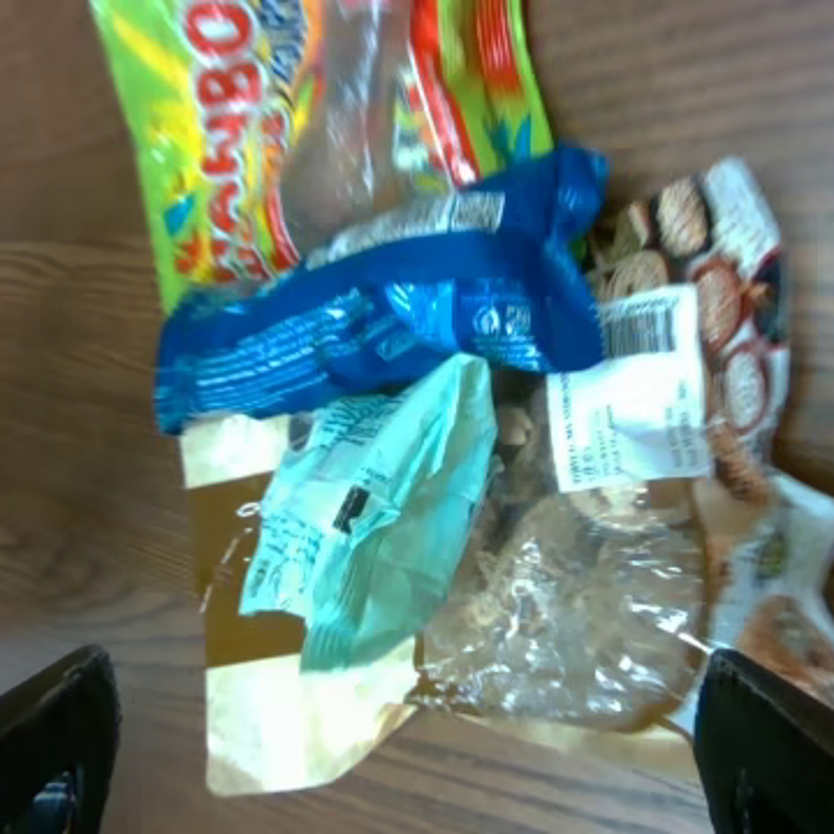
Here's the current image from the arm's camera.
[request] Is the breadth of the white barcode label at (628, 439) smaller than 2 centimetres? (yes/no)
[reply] no
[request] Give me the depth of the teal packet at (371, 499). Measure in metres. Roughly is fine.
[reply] 0.17 metres
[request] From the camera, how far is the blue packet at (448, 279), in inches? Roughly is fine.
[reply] 7 inches
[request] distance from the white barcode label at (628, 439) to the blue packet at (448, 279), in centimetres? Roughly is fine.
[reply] 6 centimetres
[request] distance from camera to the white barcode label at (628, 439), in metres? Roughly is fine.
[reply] 0.19 metres
